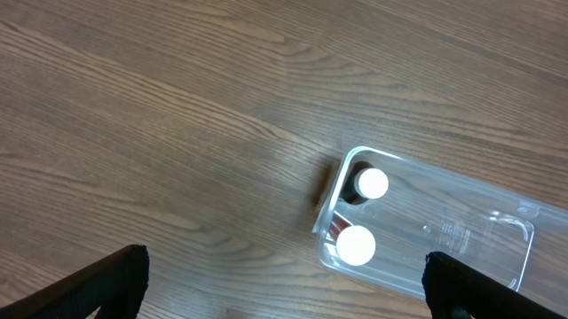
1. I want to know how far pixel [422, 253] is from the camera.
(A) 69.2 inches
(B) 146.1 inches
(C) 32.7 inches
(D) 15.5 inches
D
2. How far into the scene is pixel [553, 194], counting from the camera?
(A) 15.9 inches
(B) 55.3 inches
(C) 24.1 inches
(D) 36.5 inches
A
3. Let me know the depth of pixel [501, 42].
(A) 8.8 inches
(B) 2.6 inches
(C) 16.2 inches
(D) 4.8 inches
C
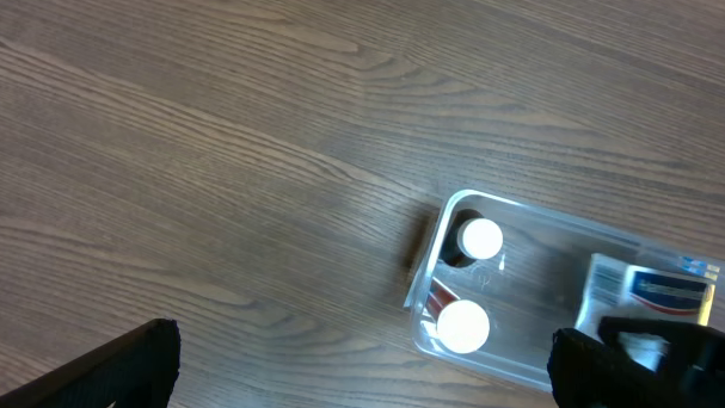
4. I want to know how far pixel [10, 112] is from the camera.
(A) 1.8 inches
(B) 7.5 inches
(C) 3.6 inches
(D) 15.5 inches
D
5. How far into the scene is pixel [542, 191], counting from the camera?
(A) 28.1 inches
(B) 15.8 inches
B
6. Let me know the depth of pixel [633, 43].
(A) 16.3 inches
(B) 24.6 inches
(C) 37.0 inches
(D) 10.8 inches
A
